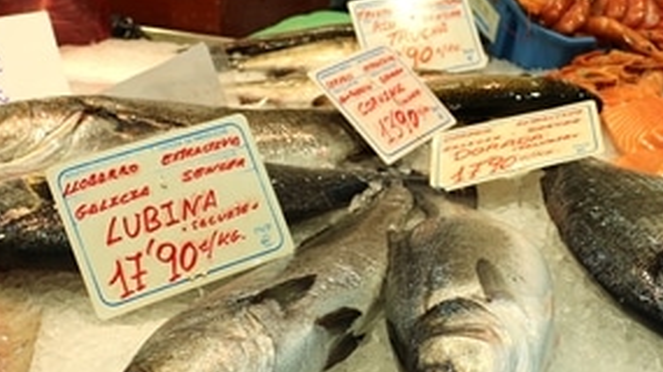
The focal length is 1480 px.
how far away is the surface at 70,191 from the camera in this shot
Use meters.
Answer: 0.976
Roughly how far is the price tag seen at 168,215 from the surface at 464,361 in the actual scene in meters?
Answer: 0.245
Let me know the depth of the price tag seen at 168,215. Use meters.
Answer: 1.009
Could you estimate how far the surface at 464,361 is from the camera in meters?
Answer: 0.898
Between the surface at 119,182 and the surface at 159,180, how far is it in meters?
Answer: 0.027
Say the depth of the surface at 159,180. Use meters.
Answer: 1.005
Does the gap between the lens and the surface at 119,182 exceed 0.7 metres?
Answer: Yes
